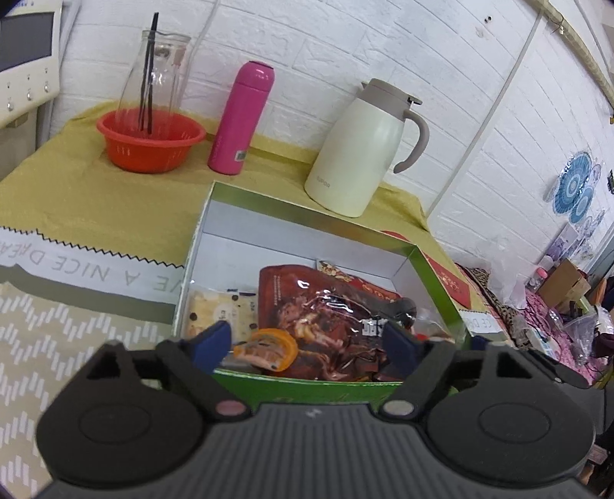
Which is the far one, pixel (392, 263) or pixel (516, 366)?
A: pixel (392, 263)
B: pixel (516, 366)
A
In three-dimensional space, how far apart are pixel (211, 250) and pixel (392, 263)?
A: 132 mm
B: 74 mm
C: 238 mm
C
What's the distance from my viewpoint to pixel (383, 60)?
A: 666 mm
B: 969 mm
C: 1408 mm
D: 458 mm
D
What's the depth of pixel (211, 250) in this frame?
A: 296 mm
B: 1204 mm
C: 472 mm
D: 754 mm
A
Taking depth into account, what's the distance between pixel (282, 489) and pixel (516, 366)?
A: 80 mm
B: 42 mm
C: 22 mm
A
